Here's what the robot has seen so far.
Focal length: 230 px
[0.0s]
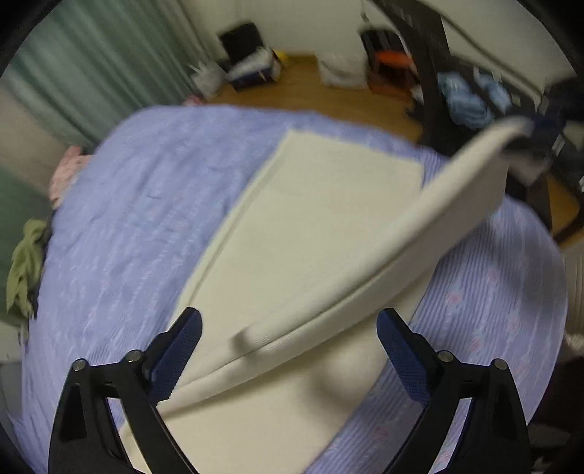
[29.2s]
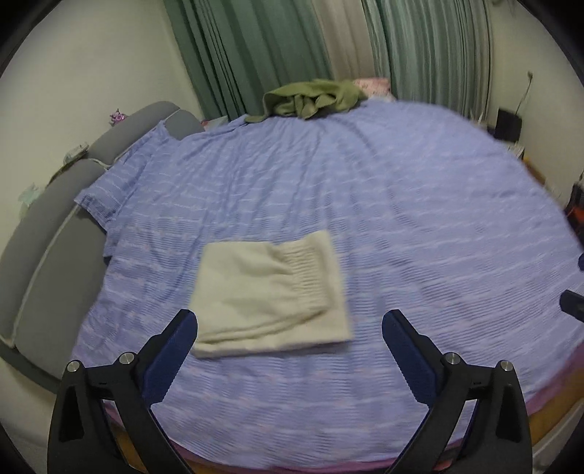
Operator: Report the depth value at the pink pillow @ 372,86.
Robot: approx. 57.6 in
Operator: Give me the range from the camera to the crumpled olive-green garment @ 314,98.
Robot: approx. 43.2 in
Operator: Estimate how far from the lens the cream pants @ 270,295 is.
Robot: approx. 16.6 in
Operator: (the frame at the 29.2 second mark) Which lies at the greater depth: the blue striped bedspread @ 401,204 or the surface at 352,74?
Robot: the surface at 352,74
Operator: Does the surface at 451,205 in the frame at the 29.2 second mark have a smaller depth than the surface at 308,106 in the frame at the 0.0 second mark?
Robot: yes
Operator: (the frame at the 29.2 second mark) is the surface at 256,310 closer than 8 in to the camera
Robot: no
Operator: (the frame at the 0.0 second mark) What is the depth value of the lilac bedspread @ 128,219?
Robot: approx. 15.1 in
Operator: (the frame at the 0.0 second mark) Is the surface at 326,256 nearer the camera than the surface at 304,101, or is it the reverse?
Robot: the surface at 326,256
